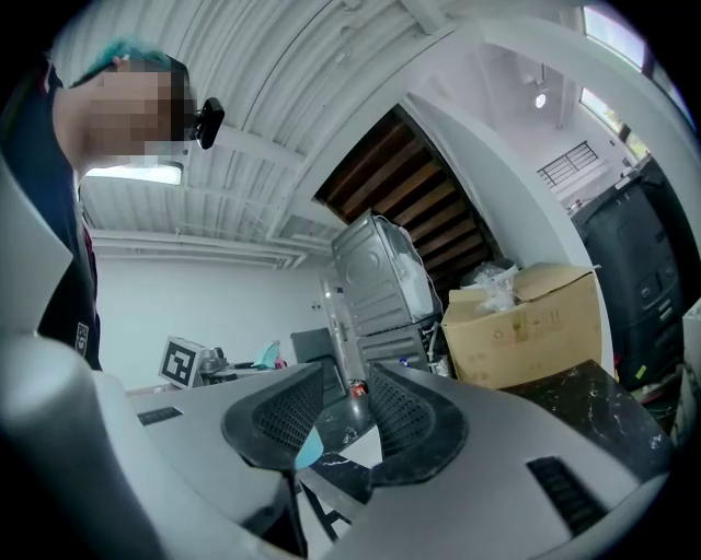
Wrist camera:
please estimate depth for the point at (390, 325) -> 1.011 meters.
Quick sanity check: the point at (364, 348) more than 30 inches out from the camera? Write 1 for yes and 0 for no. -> 1
